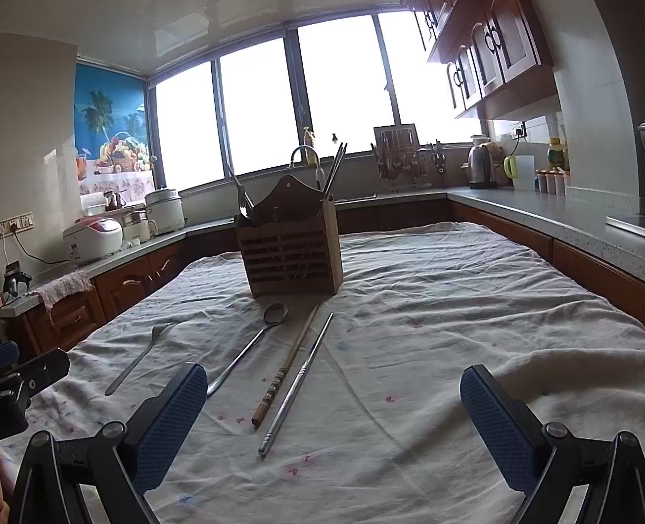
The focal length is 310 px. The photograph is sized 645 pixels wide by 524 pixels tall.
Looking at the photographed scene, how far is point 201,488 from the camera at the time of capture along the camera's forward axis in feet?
0.441

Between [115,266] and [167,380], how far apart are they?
40.93 inches

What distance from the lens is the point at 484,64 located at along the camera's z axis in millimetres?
1060

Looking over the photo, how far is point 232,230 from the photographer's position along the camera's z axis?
1.517m

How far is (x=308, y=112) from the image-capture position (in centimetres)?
207.5

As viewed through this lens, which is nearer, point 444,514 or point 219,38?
point 444,514

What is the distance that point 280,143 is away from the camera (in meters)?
2.162

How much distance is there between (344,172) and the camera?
1.916 meters

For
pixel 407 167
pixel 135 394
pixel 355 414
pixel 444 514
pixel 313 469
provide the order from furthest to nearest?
pixel 407 167 > pixel 135 394 > pixel 355 414 > pixel 313 469 > pixel 444 514

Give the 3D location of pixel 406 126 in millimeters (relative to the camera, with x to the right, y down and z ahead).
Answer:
(508, -835, 1694)

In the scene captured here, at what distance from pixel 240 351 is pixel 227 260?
495 mm

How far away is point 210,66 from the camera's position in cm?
206.9

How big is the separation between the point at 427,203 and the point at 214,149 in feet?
5.749

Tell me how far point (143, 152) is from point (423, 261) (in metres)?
2.433

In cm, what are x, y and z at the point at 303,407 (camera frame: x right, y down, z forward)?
(-1.5, 10.7, 20.5)

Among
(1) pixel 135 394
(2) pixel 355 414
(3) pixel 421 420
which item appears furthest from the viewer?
(1) pixel 135 394

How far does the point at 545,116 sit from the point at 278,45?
200.7cm

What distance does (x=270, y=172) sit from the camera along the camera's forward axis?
6.858 feet

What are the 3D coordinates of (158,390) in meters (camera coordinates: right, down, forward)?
(-0.159, 0.121, 0.243)

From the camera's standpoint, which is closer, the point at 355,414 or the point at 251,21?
the point at 355,414

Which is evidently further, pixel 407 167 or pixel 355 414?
pixel 407 167

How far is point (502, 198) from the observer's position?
824 millimetres

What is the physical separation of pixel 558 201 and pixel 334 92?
72.21 inches
